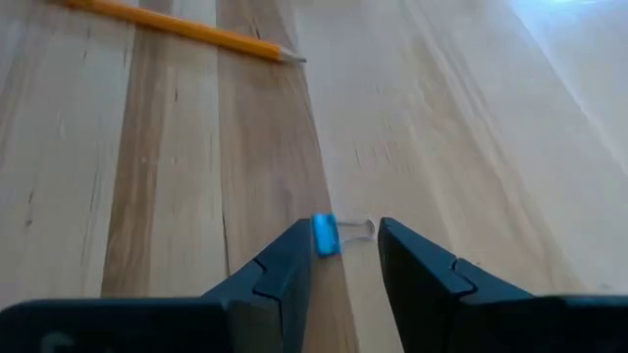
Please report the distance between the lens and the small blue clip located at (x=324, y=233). Its depth is about 12.4 centimeters.
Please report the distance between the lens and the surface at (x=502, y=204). Its depth is about 13.7 centimeters.
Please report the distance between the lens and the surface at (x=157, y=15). Its depth is about 17.3 centimeters.
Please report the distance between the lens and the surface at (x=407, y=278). Its depth is about 8.1 centimeters.
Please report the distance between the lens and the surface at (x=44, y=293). Its depth is about 11.4 centimeters.
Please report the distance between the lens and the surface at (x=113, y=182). Its depth is about 13.4 centimeters.
